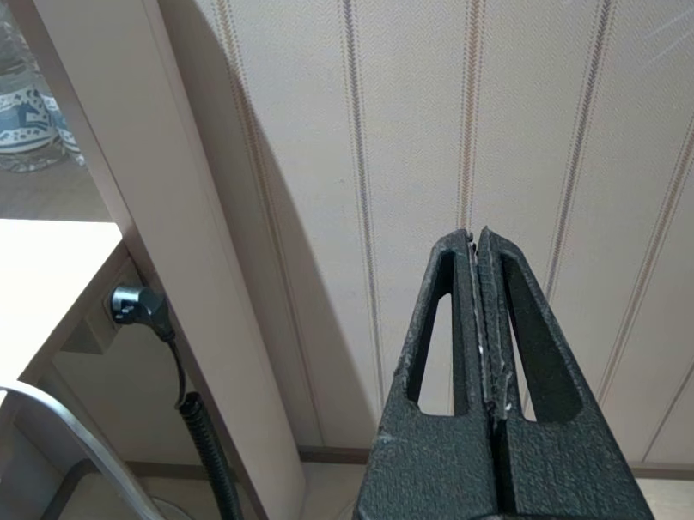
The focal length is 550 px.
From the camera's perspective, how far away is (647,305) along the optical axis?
65.2cm

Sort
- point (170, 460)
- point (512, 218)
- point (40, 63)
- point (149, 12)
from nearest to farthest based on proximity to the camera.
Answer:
point (40, 63) → point (149, 12) → point (512, 218) → point (170, 460)

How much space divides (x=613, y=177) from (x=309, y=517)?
31.94 inches

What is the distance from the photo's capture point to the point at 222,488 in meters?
0.67

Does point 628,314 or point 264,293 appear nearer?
point 628,314

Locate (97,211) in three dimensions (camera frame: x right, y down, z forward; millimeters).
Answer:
(-230, -45, 551)

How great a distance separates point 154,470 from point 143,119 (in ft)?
2.82

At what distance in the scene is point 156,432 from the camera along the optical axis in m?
1.06

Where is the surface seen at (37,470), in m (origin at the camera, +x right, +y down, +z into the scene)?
(-0.551, 0.380, 1.064)

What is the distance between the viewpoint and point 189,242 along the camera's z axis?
1.903 ft

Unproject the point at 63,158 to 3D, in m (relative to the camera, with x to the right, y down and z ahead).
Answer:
(-0.280, -0.102, 0.595)

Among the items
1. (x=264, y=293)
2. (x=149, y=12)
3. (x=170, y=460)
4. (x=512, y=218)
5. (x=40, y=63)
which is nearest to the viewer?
(x=40, y=63)

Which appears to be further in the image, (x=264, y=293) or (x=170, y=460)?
(x=170, y=460)

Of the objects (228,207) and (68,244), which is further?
(228,207)

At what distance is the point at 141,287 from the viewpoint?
499 mm

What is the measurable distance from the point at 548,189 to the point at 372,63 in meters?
0.23

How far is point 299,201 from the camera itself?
680 millimetres

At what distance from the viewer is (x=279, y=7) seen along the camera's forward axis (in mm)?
533

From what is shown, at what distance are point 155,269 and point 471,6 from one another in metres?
0.37

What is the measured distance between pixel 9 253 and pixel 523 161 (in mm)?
491

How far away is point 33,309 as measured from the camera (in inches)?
17.79

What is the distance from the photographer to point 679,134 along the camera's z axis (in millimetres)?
507

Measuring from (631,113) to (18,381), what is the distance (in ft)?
1.82
